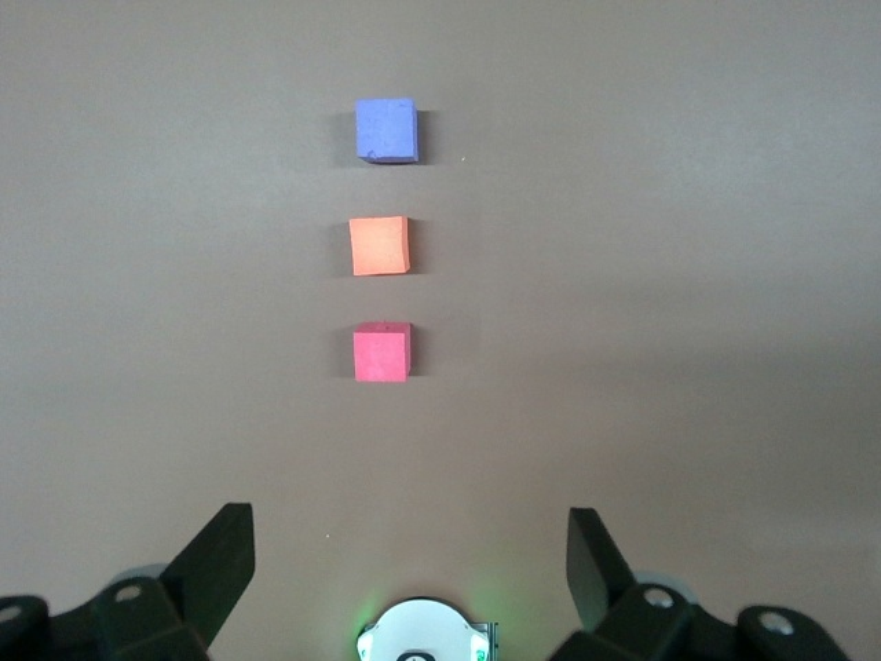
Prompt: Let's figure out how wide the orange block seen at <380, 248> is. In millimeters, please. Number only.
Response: 62

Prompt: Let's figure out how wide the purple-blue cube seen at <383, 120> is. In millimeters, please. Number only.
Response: 63

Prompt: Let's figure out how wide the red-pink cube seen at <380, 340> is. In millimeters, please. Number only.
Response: 64

